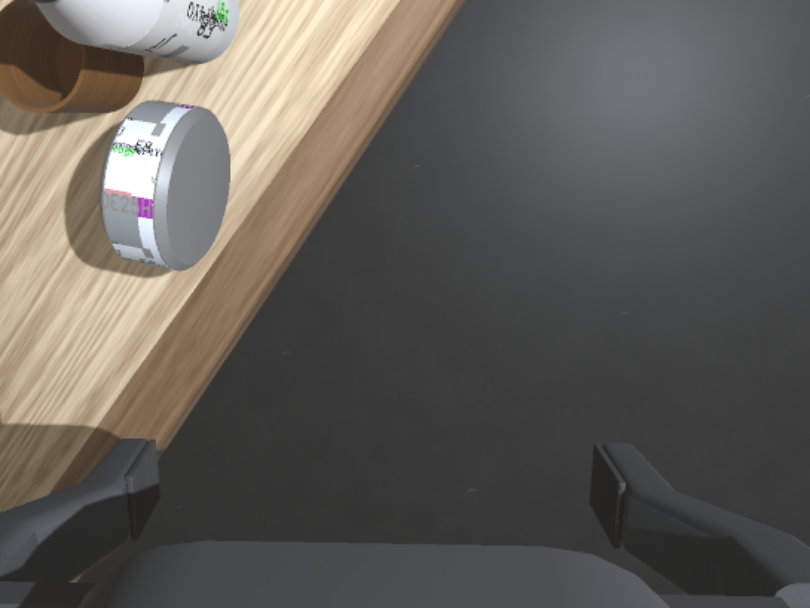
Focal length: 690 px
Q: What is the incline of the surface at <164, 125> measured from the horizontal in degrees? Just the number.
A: 51
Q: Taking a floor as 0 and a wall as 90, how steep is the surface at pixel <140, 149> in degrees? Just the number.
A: 29
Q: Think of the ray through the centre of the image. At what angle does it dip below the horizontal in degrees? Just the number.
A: 73
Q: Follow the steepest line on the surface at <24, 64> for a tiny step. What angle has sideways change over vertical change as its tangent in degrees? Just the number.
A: 1
